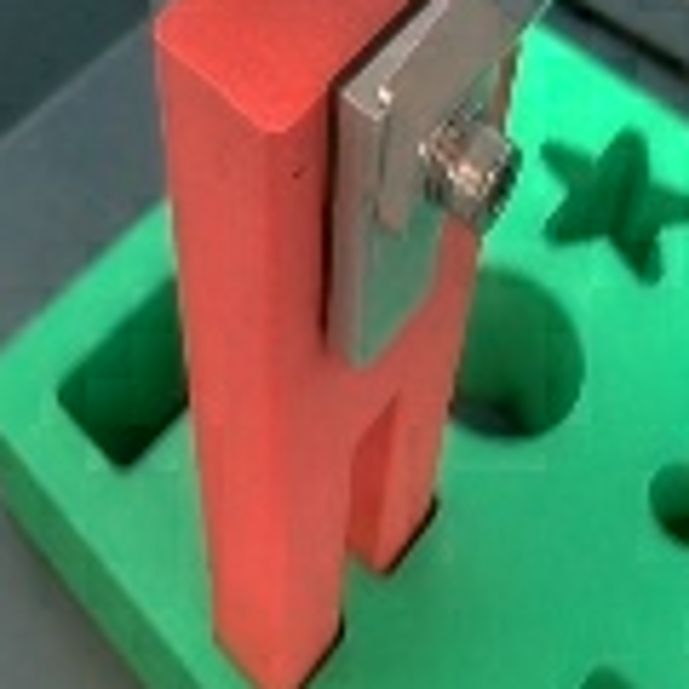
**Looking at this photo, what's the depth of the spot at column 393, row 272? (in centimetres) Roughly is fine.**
14

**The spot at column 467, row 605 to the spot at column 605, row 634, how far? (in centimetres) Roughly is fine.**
4

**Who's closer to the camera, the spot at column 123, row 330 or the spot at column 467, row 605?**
spot at column 467, row 605

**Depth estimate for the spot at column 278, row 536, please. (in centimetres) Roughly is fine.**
17

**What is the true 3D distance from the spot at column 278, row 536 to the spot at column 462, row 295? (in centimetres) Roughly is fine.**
5

